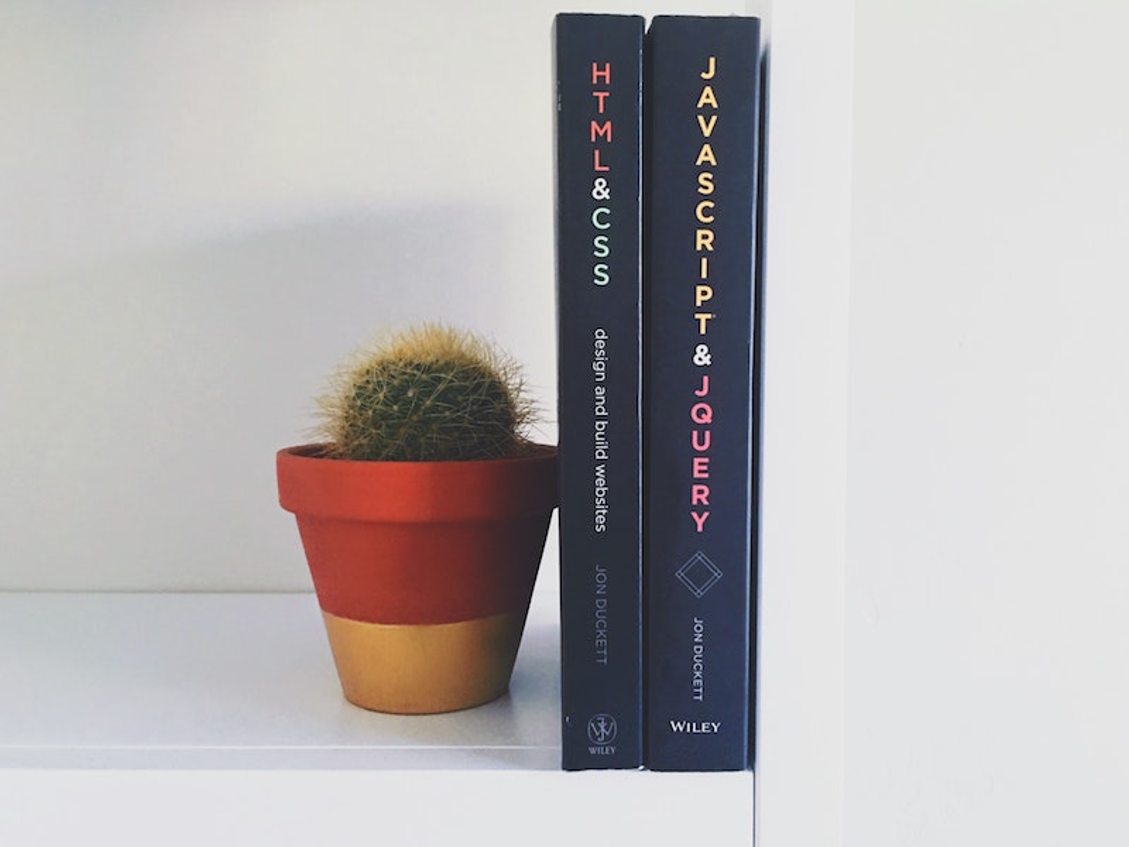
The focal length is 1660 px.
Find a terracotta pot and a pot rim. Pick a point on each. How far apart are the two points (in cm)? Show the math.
Terracotta pot: pixel (421, 569), depth ≈ 53.4 cm
Pot rim: pixel (417, 486), depth ≈ 52.3 cm
Difference in the image plane ≈ 2.7 cm
Depth difference = 53.4 − 52.3 = 1.1 cm
Total distance = √(difference in the image plane² + depth difference²) = √(2.7² + 1.1²) = 2.9 cm
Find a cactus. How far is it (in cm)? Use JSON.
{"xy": [426, 401], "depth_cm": 54.0}
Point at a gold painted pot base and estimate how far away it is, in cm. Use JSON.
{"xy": [424, 662], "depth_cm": 54.0}
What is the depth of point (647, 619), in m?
0.488
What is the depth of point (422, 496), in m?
0.523
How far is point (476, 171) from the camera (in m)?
0.726
